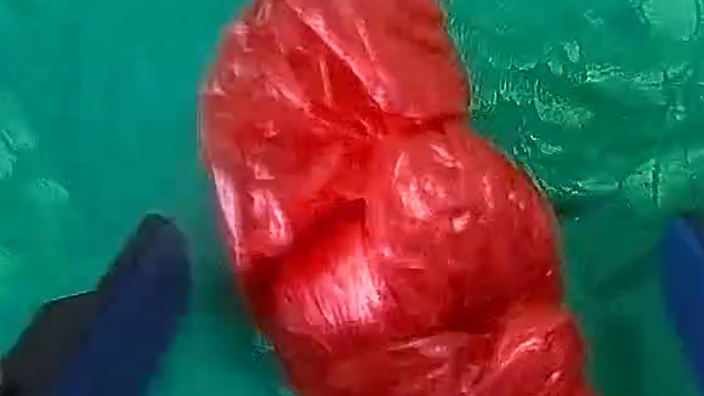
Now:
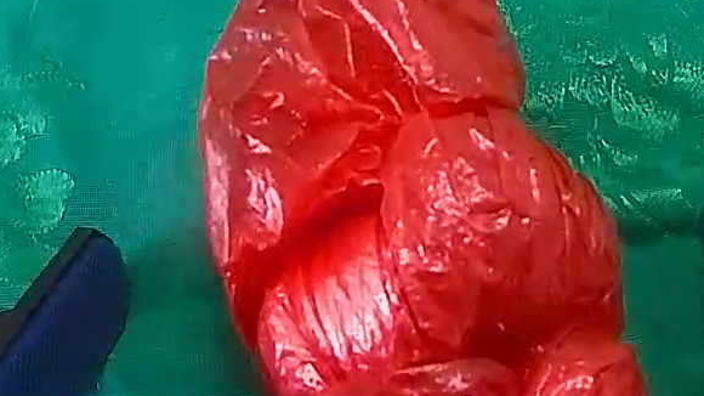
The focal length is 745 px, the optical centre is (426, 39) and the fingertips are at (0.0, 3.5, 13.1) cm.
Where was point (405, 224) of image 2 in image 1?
[386, 229]
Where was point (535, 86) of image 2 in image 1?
[473, 92]
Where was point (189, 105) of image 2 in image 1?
[174, 122]
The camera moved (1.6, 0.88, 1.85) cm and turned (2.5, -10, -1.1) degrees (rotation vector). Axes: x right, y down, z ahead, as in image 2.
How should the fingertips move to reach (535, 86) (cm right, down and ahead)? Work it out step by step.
Same point in image 1: (473, 92)
Lens distortion: small
Corrected for the turn = (473, 92) rotated by (-2.5, 10, 1.1) degrees = (605, 129)
Parallax in x = 605 − 535 = 70 px
Pixels from centre = 605 − 426 = 179 px
Depth = (focal length × move right − pixels from centre × move ahead) ÷ parallax = (745 × 1.6 − 179 × 1.85) ÷ 70 = (1192 − 331.15) ÷ 70 = 860.85 ÷ 70 = 12.3 cm
Right of the camera = (x − centre x) × depth ÷ focal length = (535 − 426) × 12.3 ÷ 745 = 1.8 cm
Down from the camera = (y − centre y) × depth ÷ focal length = (86 − 39) × 12.3 ÷ 745 = 0.8 cm
Offset = (right, down, depth) − fingertips = (1.8, 0.8, 12.3) − (0.0, 3.5, 13.1) = (1.8, -2.7, -0.8) cm
Would closing now pinch that exact spot? no
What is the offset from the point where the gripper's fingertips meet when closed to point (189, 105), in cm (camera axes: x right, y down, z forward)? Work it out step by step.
Same point in image 1: (174, 122)
Lens distortion: small
Corrected for the turn = (174, 122) rotated by (-2.5, 10, 1.1) degrees = (309, 147)
Parallax in x = 309 − 189 = 120 px
Pixels from centre = 309 − 426 = -117 px
Depth = (focal length × move right − pixels from centre × move ahead) ÷ parallax = (745 × 1.6 − (-117) × 1.85) ÷ 120 = (1192 − (-216.45)) ÷ 120 = 1408.45 ÷ 120 = 11.7 cm
Right of the camera ≈ -3.9 cm
Down from the camera ≈ 1.1 cm
Offset = (right, down, depth) − fingertips = (-3.9, 1.1, 11.7) − (0.0, 3.5, 13.1) = (-3.9, -2.4, -1.4) cm
Would closing now pinch that exact spot? no
